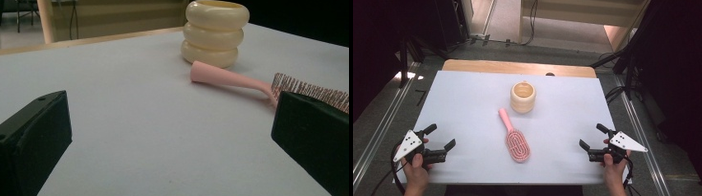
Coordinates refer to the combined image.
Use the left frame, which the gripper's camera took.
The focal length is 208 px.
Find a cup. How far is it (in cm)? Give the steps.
Location: (214, 32)
Edge pixels: (184, 28), (243, 37)
Size in pixels = sqrt((243 - 184)^2 + (37 - 28)^2) = 60 px
Actual size: about 9.8 cm
Distance from the camera = focal length * actual size / size in pixels = 208 * 9.8 / 60 = 34.0 cm
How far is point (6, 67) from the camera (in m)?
0.324
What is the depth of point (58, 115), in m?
0.081
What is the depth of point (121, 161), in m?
0.180
